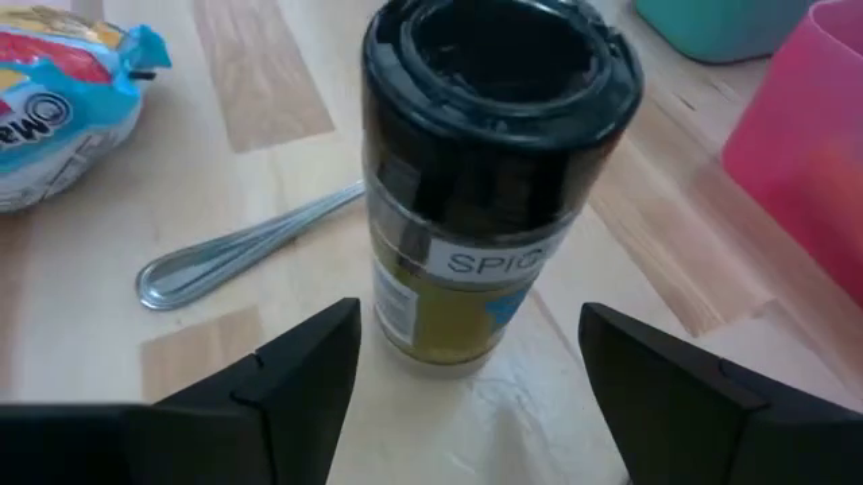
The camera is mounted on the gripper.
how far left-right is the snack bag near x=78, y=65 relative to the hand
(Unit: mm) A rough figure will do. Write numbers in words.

left by one hundred thirty-three millimetres

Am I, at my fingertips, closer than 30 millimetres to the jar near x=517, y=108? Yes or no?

no

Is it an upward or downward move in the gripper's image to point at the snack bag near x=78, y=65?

up

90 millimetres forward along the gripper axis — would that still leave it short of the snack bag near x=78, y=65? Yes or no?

no

